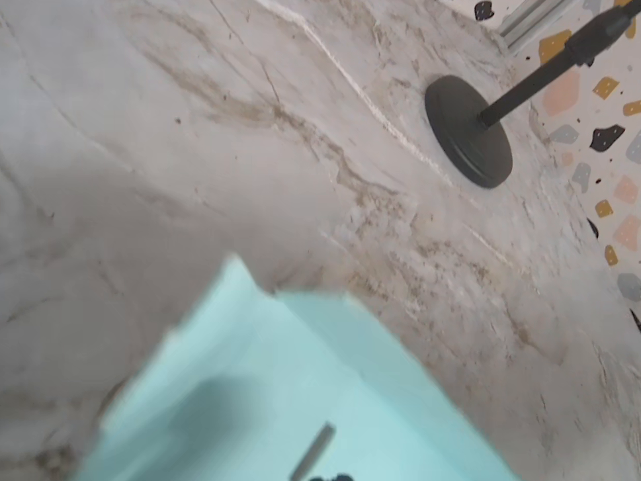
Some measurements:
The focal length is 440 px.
[request] Find the distance between point x=49, y=260 and point x=170, y=165. Use centimeters.
[reply] Around 7.2 centimeters, point to point.
[request] Give me the direct distance from point x=50, y=59 to point x=22, y=317. Use centimeters.
[reply] The distance is about 11.6 centimeters.
[request] In three-dimensional space, how far apart are point x=247, y=163 and point x=262, y=138? Use centimeters.
[reply] About 2.3 centimeters apart.
[request] Range to point x=49, y=260? Use centimeters.
[reply] Approximately 17.7 centimeters.
[request] Point x=22, y=317 — depth? Use centimeters.
[reply] Looks like 16.4 centimeters.
[request] Which one is more distant from the lens: point x=587, y=277 or point x=247, y=163?
[reply] Point x=587, y=277.
[request] What distance separates point x=262, y=138 from the camera? Use centimeters.
[reply] 27.2 centimeters or so.
[request] Please tell me the depth of point x=50, y=59 as seen from the camera. Use centimeters.
[reply] 21.1 centimeters, roughly.
